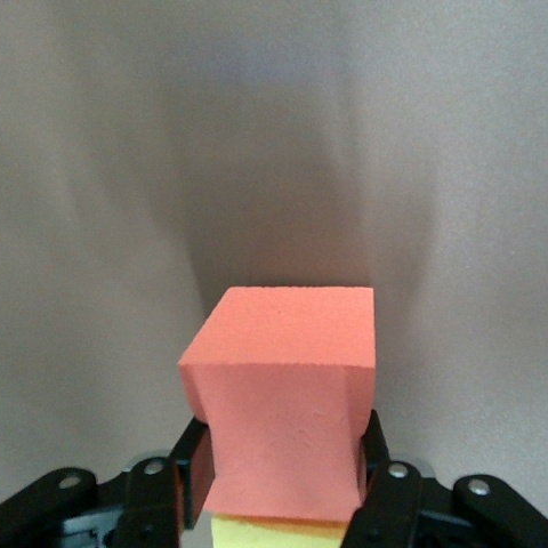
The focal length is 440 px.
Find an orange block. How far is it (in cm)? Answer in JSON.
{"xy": [277, 370], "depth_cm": 12.5}
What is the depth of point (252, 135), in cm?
16.7
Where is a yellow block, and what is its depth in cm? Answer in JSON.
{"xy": [234, 531], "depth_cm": 15.5}
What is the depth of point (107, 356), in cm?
21.3
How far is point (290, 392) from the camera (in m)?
0.127
